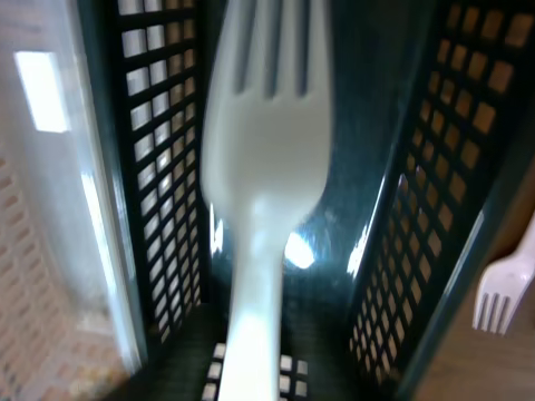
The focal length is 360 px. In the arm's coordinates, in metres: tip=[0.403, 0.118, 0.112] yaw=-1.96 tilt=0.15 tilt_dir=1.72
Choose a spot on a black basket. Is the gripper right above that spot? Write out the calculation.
Black basket: at (454, 68)
Spot straight below the gripper: (282, 155)
Gap right in the image ≈ 0.065 m
Gap up in the image ≈ 0.055 m
Image right, in the arm's axes = (cos(yaw), sin(yaw)) = (cos(-1.96), sin(-1.96)) = (-0.379, -0.925)
Image up, in the arm's axes = (-sin(yaw), cos(yaw)) = (0.925, -0.379)
Move = gap right × image right + gap up × image up = 0.065 × (-0.379, -0.925) + 0.055 × (0.925, -0.379) = (0.026, -0.081) m
New position = tip + move = (0.403, 0.118) + (0.026, -0.081) = (0.429, 0.037) m
Distance to move = √(0.026² + (-0.081)²) = 0.085 m
Lined up (within 0.02 m)? 0.085 ≥ 0.02, so no
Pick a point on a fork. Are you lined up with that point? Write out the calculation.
Fork: at (508, 274)
Spot straight below the gripper: (282, 155)
Gap right in the image ≈ 0.135 m
Gap up in the image ≈ -0.063 m
Image right, in the arm's axes = (cos(yaw), sin(yaw)) = (cos(-1.96), sin(-1.96)) = (-0.379, -0.925)
Image up, in the arm's axes = (-sin(yaw), cos(yaw)) = (0.925, -0.379)
Move = gap right × image right + gap up × image up = 0.135 × (-0.379, -0.925) + (-0.063) × (0.925, -0.379) = (-0.109, -0.101) m
New position = tip + move = (0.403, 0.118) + (-0.109, -0.101) = (0.294, 0.017) m
Distance to move = √((-0.109)² + (-0.101)²) = 0.149 m
Lined up (within 0.02 m)? 0.149 ≥ 0.02, so no
